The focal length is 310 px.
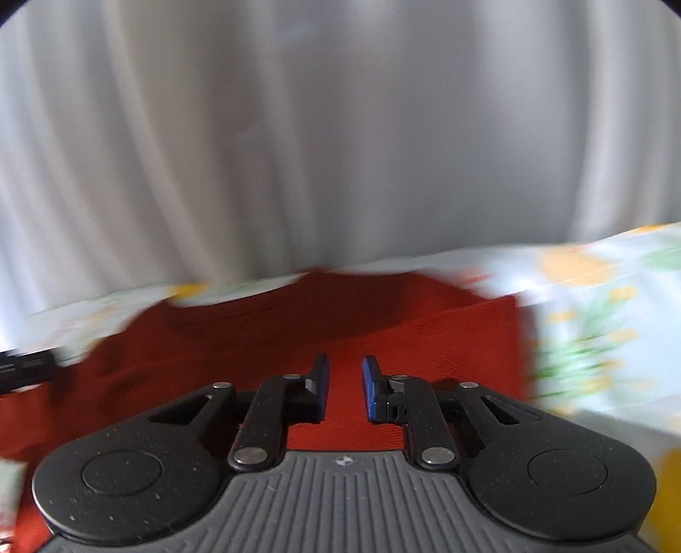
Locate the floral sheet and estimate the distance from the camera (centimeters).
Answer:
(595, 331), 18.8 centimeters

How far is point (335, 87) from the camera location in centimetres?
26.3

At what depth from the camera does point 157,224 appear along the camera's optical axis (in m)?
0.37

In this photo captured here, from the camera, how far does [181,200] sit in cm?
31.3

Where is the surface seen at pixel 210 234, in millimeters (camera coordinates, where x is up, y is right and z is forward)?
(66, -155, 352)

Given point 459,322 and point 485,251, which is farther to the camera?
point 485,251

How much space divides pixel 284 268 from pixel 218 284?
0.289 ft

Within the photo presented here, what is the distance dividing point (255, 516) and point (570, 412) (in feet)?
0.64

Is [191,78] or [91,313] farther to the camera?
[91,313]

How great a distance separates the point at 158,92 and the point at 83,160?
0.570 feet

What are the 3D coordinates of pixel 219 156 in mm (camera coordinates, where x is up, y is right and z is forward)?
(149, -137, 316)

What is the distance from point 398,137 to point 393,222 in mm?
98

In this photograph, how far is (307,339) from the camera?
0.874 ft

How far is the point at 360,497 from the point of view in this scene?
4.7 cm

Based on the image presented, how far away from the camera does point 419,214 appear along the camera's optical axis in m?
0.34

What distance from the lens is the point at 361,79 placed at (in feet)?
0.83

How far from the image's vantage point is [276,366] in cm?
24.7

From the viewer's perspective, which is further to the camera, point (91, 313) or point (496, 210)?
point (91, 313)
